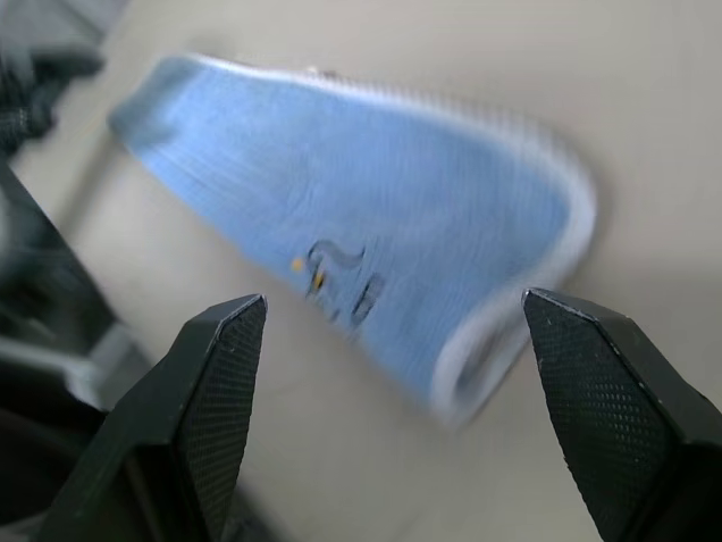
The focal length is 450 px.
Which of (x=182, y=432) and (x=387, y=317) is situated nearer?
(x=182, y=432)

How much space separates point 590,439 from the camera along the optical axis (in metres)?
0.075

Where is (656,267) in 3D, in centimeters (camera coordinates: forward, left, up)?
(13.9, -9.1, 0.1)

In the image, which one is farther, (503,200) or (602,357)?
(503,200)

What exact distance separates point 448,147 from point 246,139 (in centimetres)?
15.5

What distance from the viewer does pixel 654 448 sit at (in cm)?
6.1

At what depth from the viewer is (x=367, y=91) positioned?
0.246 m

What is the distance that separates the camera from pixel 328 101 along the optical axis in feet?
0.855

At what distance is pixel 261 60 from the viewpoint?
0.335m

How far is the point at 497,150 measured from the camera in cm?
18.3

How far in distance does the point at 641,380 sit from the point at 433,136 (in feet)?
0.525

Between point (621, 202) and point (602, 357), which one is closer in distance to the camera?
point (602, 357)

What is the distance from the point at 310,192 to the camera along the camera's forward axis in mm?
237

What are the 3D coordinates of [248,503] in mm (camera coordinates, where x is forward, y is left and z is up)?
(188, 48, -99)

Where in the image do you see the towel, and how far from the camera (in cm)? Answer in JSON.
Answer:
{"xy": [371, 213], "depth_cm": 20.5}

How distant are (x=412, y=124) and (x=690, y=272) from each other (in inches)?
5.13

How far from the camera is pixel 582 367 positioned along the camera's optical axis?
7.8 cm

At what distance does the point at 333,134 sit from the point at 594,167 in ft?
0.444
